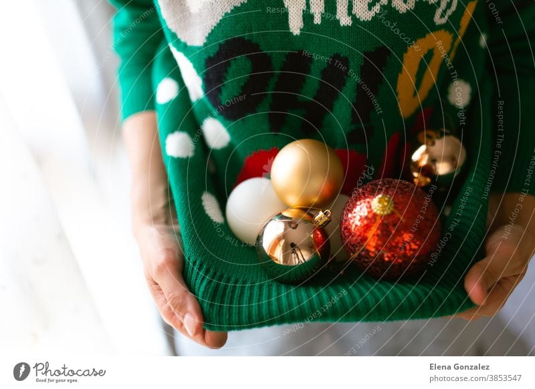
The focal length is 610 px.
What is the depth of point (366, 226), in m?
0.469
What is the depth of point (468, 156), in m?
0.558
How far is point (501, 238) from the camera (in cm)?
51.5
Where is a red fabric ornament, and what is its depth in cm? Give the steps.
Position in the image: (390, 228)
Edge pixels: (358, 189), (422, 269)
Span in pixels = √((422 - 358)² + (269 - 189)²) = 102 px
Real span ≈ 7.9 cm
Depth = focal length · real span / span in pixels = 610 · 7.9 / 102 = 47.2 cm
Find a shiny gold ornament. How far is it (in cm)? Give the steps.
Position in the image: (293, 244)
Edge pixels: (268, 274), (327, 210)
Span in pixels = √((327 - 268)² + (274 - 210)²) = 87 px
Real span ≈ 6.9 cm
Depth = focal length · real span / span in pixels = 610 · 6.9 / 87 = 48.4 cm
